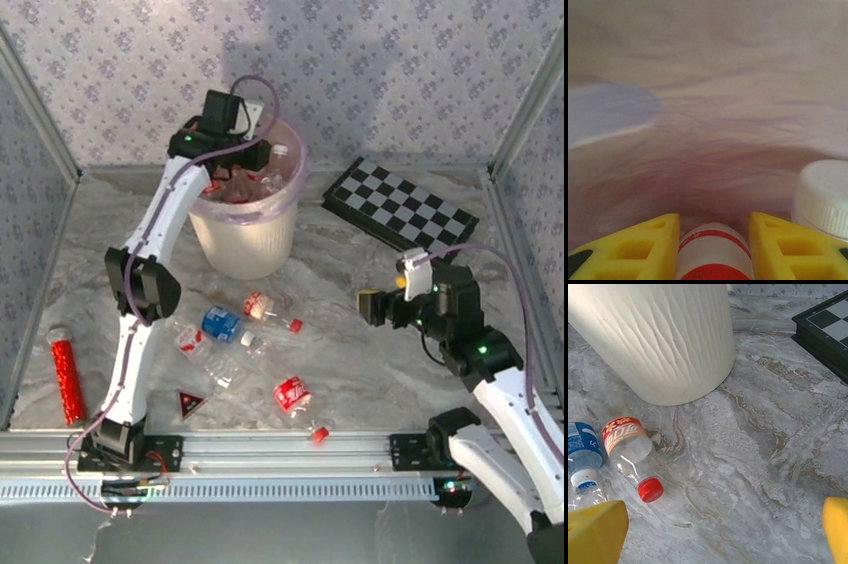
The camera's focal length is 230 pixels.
the blue-labelled bottle @ <572, 450> sideways correction (mm; use signs: + is right): -214
left or right from the jaws to the red-capped bottle @ <629, 444>: left
fingers to the blue-labelled bottle @ <572, 450> forward along the approach axis (mm): 207
